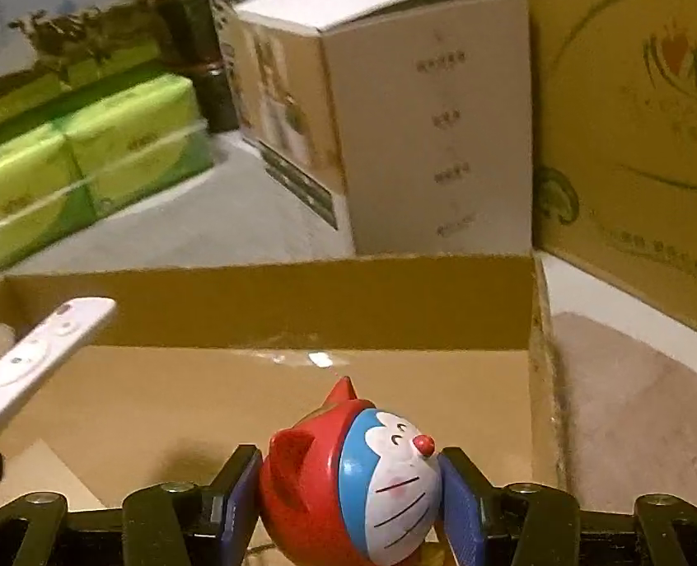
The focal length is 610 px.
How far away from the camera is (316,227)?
0.371 meters

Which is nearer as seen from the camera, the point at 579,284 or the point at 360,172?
the point at 360,172

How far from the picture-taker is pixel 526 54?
33.0cm

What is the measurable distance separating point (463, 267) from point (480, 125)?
0.293 ft

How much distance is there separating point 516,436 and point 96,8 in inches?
20.60

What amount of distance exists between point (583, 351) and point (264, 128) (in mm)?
238

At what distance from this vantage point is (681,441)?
0.267 meters

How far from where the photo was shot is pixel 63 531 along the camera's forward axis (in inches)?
3.21

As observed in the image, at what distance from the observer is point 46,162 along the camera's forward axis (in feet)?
1.637

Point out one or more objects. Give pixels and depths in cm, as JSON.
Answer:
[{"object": "tray", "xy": [269, 304], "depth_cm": 34.4}, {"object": "remote", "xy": [22, 370], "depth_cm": 19.9}]

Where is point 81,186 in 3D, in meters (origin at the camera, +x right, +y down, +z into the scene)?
(-0.246, -0.091, 0.529)

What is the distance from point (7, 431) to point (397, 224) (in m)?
0.272

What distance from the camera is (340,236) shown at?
0.342 meters

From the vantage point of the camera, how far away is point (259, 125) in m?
0.396

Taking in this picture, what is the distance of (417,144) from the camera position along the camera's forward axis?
32.3cm

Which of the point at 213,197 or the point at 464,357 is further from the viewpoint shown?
the point at 213,197

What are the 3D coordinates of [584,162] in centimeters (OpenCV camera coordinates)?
(14.1, -7.3, 34.7)

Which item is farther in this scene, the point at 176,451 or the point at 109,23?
the point at 109,23
